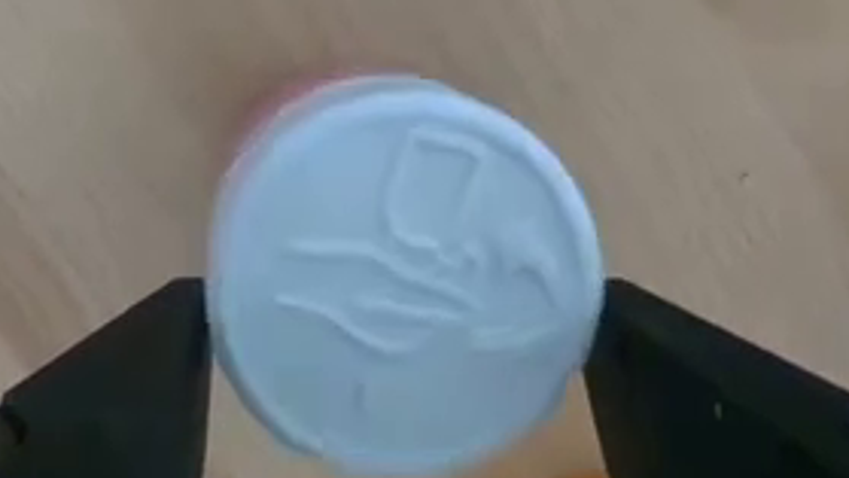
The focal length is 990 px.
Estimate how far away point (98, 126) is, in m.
0.167
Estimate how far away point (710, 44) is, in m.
0.171
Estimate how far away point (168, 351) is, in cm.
8.6
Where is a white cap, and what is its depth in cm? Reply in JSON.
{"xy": [406, 278], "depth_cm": 9.5}
